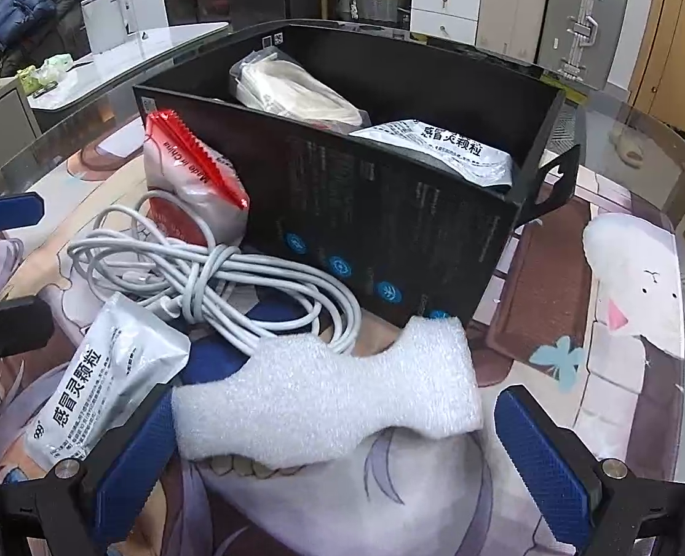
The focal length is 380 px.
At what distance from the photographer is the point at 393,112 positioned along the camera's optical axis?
0.21 m

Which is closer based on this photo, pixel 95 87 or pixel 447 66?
pixel 447 66

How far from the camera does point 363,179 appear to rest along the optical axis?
0.11 m

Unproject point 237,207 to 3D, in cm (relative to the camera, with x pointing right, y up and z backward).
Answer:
(-3.8, 2.5, -13.0)

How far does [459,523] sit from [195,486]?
87 millimetres

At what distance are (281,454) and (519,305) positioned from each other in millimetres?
117

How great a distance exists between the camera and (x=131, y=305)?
134 millimetres

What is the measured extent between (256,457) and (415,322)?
6.4cm

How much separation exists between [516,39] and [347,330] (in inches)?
71.55

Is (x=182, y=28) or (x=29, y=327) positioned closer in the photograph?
(x=29, y=327)

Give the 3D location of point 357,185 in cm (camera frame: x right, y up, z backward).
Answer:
(0.4, 2.7, -10.9)

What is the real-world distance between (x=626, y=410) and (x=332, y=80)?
240mm

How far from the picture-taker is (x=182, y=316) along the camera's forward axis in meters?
0.14

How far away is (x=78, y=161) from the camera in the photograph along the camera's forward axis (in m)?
0.24

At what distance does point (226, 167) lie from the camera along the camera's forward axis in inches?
5.00

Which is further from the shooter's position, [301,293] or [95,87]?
[95,87]

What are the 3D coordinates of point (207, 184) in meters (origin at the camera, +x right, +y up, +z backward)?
(-0.047, 0.033, -0.125)

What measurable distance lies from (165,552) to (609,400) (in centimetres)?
17.6

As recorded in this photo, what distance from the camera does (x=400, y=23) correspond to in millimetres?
1640

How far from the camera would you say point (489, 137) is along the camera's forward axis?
0.600ft

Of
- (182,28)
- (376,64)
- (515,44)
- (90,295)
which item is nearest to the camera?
(90,295)

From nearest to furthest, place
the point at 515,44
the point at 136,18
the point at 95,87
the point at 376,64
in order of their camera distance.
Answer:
the point at 376,64
the point at 95,87
the point at 515,44
the point at 136,18

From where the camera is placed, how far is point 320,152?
109 millimetres
